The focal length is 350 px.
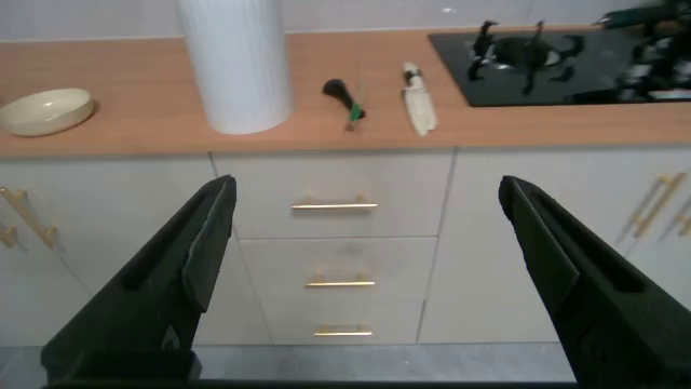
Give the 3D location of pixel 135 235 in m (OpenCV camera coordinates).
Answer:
(-0.390, 0.079, 0.654)

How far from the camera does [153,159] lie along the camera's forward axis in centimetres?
53.4

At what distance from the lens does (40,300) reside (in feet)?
2.695

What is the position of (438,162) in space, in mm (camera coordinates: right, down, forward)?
(143, -46, 538)

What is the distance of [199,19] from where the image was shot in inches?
16.30

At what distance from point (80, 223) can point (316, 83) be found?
50.0 cm

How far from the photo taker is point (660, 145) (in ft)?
1.689

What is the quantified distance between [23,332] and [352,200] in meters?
1.007

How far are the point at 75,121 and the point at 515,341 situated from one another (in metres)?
1.075

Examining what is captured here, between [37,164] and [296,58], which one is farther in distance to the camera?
[296,58]

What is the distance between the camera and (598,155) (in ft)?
1.735

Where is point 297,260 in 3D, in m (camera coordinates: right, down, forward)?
(-0.092, 0.133, 0.690)

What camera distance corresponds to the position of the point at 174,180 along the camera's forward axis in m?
0.563

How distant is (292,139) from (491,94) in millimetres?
347

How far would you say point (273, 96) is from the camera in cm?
50.4

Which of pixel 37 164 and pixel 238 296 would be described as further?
pixel 238 296

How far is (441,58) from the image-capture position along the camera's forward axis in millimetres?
719

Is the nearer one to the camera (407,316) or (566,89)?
(566,89)

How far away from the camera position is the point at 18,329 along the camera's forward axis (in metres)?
0.922

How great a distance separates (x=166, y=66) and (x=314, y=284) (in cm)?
56.1

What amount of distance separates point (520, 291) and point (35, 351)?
135.5cm
